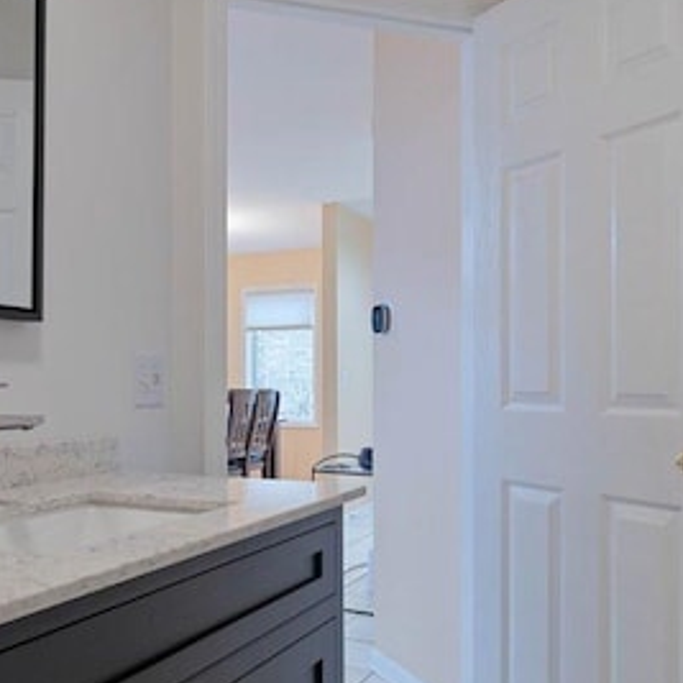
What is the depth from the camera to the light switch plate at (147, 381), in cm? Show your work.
Opposite edges: (149, 354), (149, 409)
True size across the line of sight ≈ 12.5 cm
Size in the image = 409 - 354 = 55 px
Focal length ≈ 810 px
Distance from the camera = focal length · true size / size in the image = 810 · 12.5 / 55 = 184.1 cm
